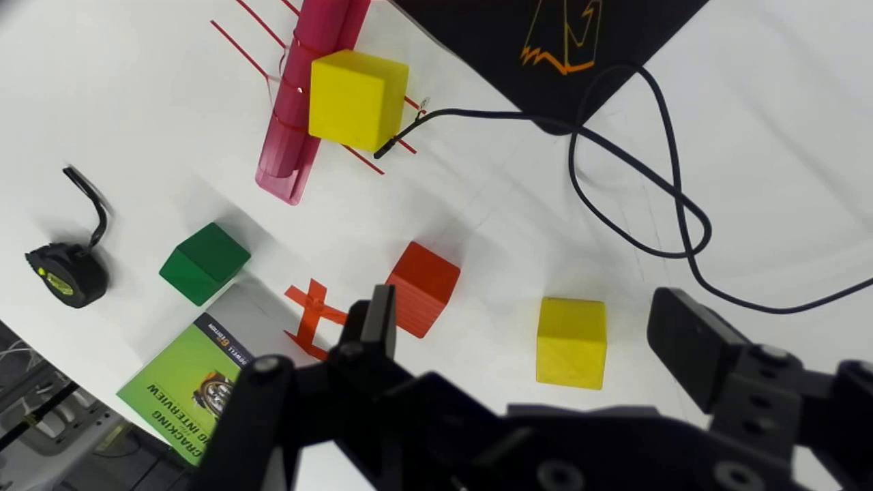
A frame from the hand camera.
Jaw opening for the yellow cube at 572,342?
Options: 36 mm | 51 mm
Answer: 51 mm
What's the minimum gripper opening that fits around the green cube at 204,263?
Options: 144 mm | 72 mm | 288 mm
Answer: 72 mm
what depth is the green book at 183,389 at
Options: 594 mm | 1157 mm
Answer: 594 mm
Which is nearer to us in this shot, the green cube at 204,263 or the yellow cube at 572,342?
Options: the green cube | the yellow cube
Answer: the yellow cube
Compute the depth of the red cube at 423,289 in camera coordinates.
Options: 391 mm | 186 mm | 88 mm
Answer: 391 mm
